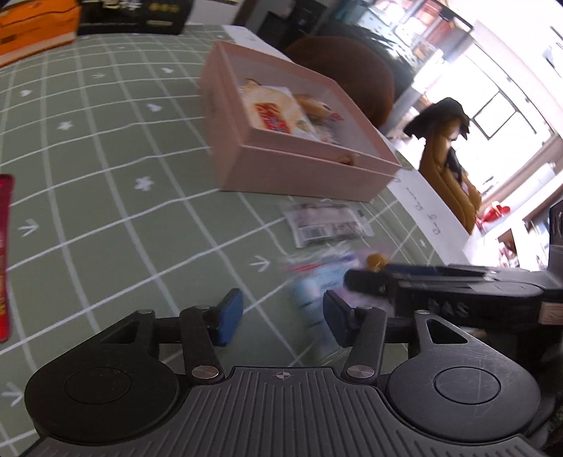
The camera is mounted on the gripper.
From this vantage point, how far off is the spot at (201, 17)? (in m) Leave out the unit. 0.940
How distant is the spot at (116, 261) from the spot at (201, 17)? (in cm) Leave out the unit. 138.7
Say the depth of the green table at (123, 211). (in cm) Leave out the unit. 16.1
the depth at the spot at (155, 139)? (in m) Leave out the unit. 0.209
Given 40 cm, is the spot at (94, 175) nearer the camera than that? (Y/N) Y
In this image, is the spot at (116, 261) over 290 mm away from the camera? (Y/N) N
